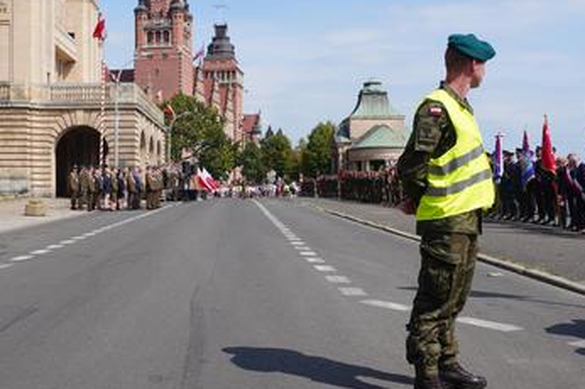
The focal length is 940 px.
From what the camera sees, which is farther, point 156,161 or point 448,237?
point 156,161

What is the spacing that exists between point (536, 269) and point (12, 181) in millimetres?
48018

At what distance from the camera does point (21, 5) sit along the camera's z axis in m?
58.3

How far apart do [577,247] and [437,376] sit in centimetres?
1323

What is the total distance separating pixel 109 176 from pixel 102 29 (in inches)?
632

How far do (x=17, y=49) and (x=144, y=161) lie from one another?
1354cm

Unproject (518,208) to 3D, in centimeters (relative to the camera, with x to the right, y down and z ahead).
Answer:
(696, 46, 2999)

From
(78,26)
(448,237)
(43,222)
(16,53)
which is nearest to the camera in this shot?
(448,237)

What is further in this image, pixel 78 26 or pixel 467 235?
pixel 78 26

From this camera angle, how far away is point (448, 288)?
223 inches

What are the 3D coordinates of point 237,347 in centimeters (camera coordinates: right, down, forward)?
(-43, 121, 740)

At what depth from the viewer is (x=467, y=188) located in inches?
224

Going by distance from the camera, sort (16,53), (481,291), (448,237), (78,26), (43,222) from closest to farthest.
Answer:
1. (448,237)
2. (481,291)
3. (43,222)
4. (16,53)
5. (78,26)

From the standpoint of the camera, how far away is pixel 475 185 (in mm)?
5750

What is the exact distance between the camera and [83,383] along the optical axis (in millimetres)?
6006

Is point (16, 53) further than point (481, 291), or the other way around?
point (16, 53)

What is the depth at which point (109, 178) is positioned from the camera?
4545 cm

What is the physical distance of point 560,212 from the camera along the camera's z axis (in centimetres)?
2515

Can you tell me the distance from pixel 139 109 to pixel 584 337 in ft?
185

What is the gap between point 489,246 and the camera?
18.9 metres

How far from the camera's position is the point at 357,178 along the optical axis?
63446 mm

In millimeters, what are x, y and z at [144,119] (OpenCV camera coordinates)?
(-10564, -5376, 66849)

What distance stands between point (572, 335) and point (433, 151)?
3.65 meters
